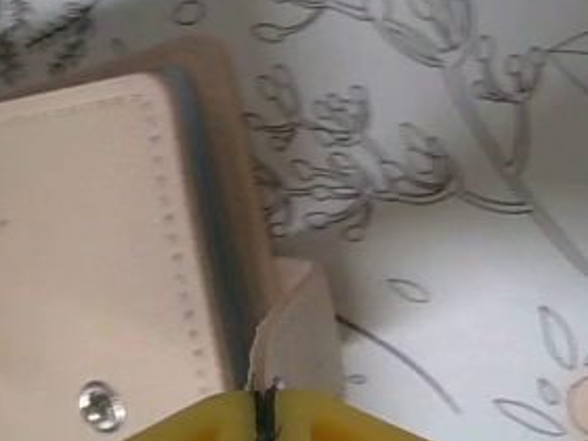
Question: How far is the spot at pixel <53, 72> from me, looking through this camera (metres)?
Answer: 0.158 metres

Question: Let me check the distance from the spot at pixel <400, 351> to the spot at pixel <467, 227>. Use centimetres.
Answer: 2.5 centimetres

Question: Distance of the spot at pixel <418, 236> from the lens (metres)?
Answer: 0.139 metres

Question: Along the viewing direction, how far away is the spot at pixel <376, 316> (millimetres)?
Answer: 145 millimetres

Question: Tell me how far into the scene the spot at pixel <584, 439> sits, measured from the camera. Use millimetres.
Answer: 137 millimetres

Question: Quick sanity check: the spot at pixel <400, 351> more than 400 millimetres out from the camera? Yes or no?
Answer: no

